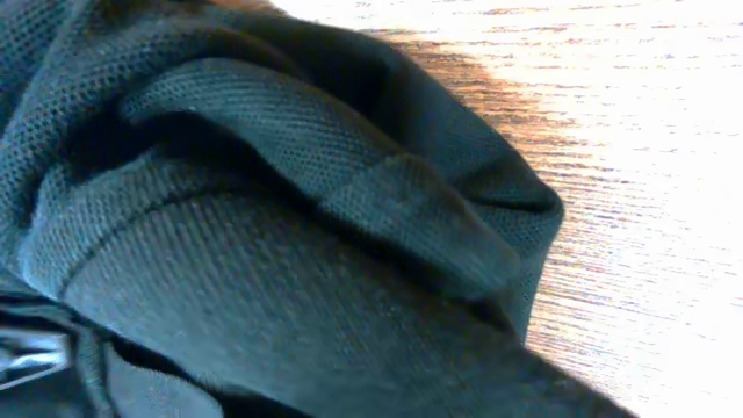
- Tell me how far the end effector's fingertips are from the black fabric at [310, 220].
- Around 50 millimeters
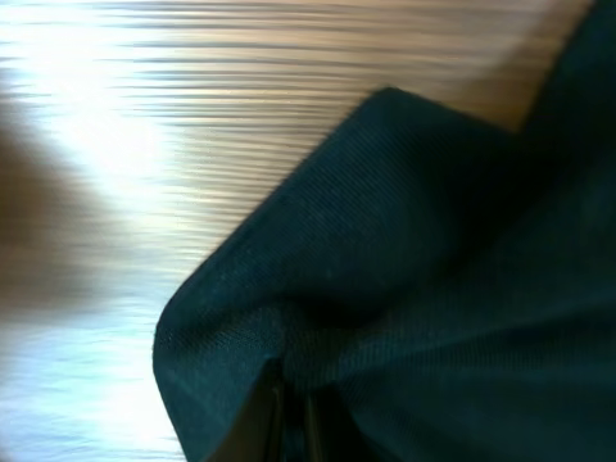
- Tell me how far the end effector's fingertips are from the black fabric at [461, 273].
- Around 55 millimeters
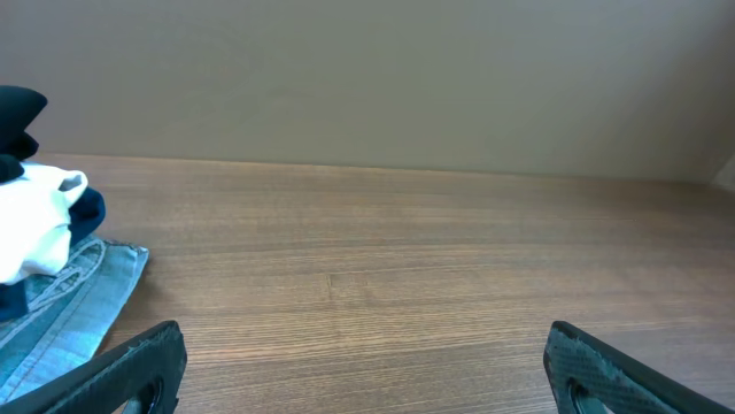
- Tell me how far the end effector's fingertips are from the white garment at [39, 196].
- Around 246 millimeters
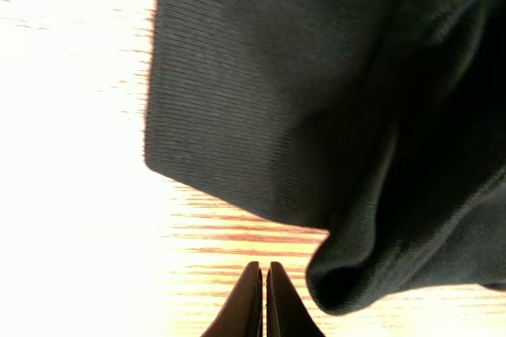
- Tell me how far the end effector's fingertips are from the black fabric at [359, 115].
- Around 58 millimeters
